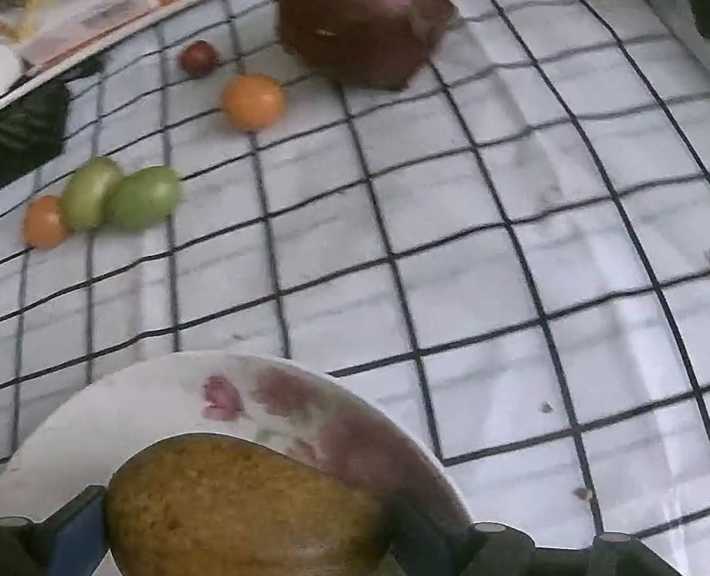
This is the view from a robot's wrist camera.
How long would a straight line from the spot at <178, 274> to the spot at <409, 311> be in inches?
4.1
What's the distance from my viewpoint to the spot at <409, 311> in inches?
8.2
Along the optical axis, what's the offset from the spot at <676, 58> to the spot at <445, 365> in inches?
-1.3
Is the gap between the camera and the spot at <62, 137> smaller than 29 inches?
Yep
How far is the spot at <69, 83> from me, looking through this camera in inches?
13.5
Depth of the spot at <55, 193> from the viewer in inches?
11.6
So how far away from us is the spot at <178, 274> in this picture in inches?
9.6
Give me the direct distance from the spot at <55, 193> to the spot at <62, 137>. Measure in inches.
1.8
